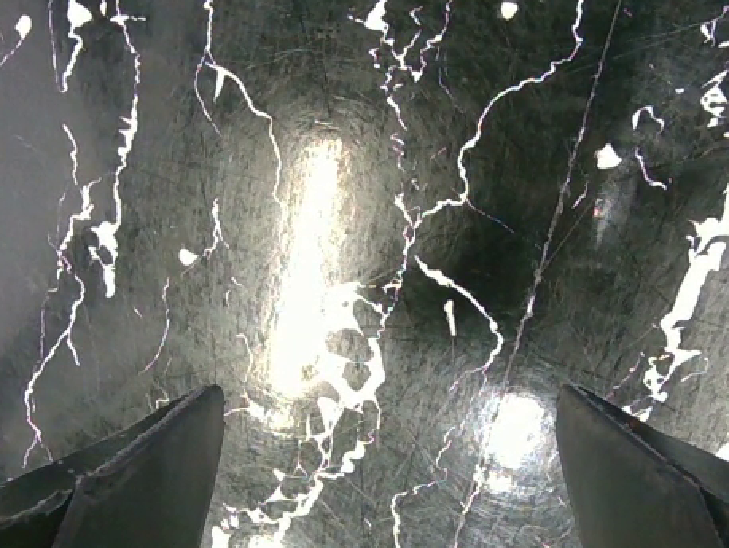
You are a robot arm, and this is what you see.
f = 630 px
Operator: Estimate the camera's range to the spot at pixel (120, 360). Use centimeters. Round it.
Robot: Depth: 23 cm.
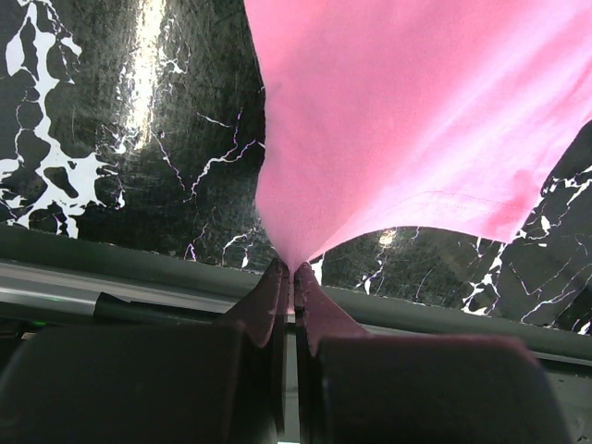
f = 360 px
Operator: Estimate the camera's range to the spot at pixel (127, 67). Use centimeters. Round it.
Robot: Depth: 15 cm.
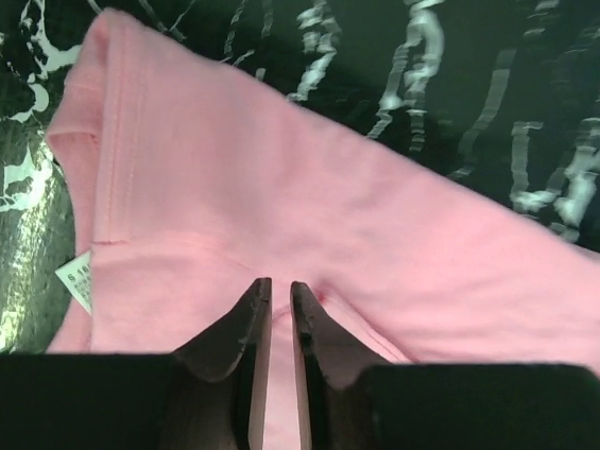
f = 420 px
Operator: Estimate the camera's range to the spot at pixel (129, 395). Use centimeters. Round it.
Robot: Depth: 3 cm.
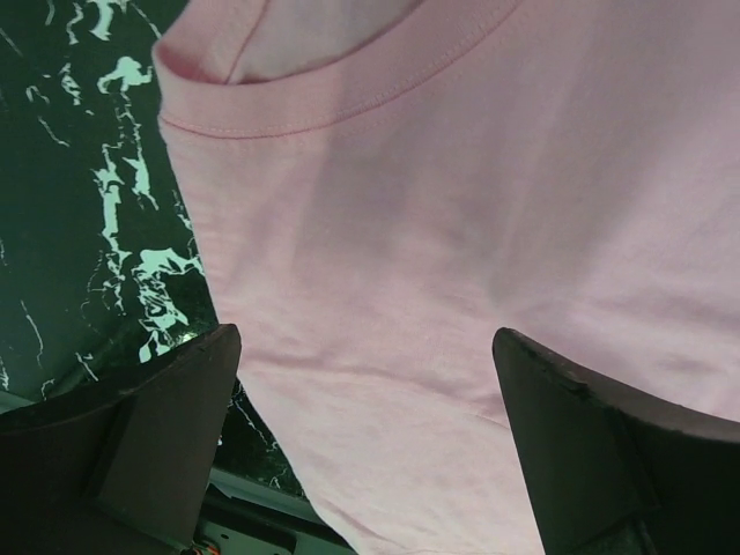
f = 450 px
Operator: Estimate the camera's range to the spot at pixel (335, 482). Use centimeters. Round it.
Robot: Depth: 27 cm.
